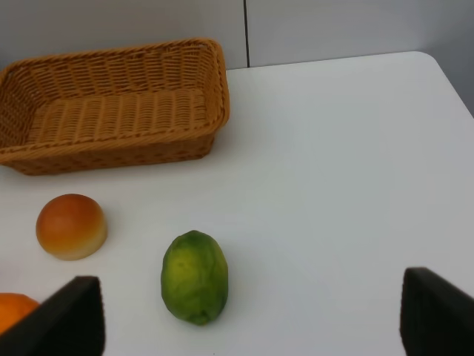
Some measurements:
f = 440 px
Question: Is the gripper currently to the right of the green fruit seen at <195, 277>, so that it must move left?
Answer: Yes

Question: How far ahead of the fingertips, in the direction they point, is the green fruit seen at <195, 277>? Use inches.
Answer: 8.3 in

